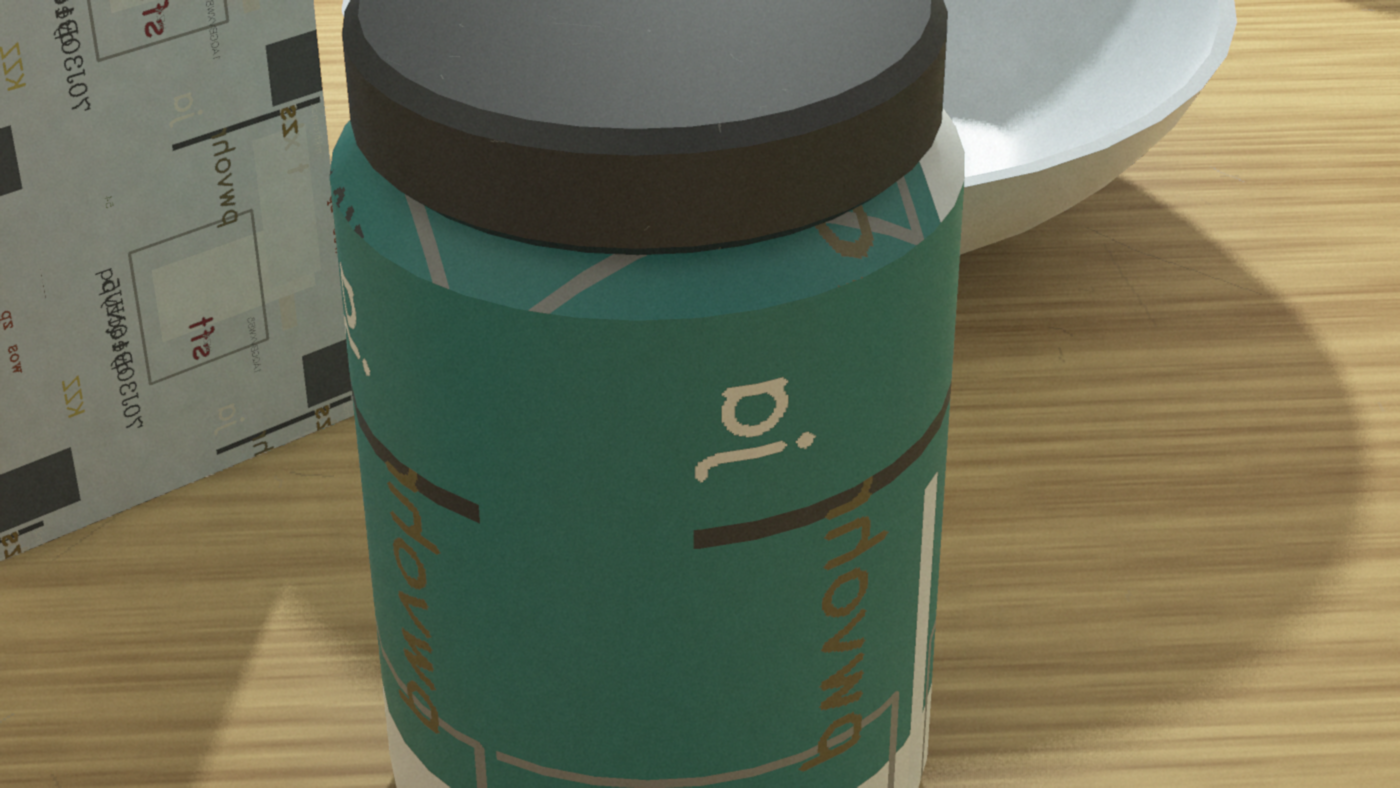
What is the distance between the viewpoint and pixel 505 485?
0.267 m

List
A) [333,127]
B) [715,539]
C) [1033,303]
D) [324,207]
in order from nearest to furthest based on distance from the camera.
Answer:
[715,539] < [324,207] < [1033,303] < [333,127]

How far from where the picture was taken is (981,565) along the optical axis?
14.60 inches

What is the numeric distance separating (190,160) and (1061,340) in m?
0.157

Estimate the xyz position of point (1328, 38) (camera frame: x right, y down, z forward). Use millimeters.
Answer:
(138, -78, 525)

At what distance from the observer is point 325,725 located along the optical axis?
1.119 ft

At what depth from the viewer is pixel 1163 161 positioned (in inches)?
18.86

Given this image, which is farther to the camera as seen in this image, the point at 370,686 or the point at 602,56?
the point at 370,686

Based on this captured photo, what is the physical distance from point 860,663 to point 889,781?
26 mm

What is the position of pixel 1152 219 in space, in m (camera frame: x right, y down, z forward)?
(0.087, -0.034, 0.460)

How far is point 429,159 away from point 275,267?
5.25 inches

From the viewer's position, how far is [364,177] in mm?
270

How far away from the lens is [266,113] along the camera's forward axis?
36.6cm

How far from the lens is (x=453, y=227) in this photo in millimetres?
258

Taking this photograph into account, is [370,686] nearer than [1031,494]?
Yes

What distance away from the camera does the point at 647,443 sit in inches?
10.21

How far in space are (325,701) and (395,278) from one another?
0.103 metres
